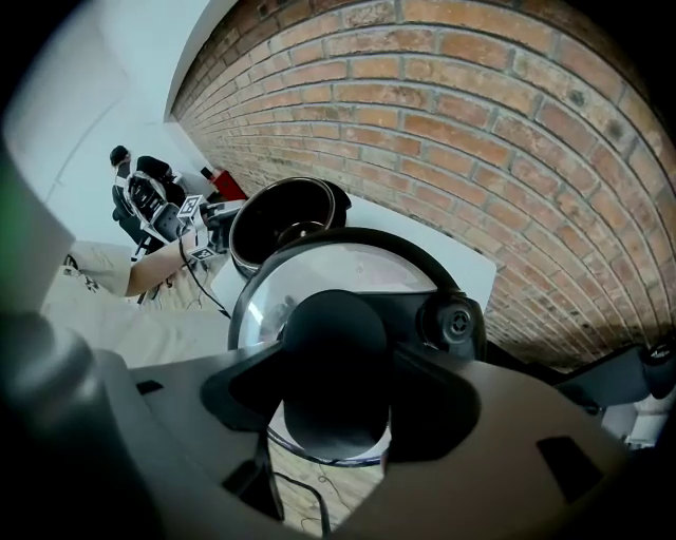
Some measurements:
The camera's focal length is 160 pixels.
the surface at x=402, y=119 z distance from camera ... 26.6 cm
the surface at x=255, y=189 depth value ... 136.9 cm
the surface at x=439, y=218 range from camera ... 42.3 cm
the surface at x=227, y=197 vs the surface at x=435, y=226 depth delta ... 120.5 cm
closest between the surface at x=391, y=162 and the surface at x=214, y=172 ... the surface at x=391, y=162
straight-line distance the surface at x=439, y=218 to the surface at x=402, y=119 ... 29.1 cm
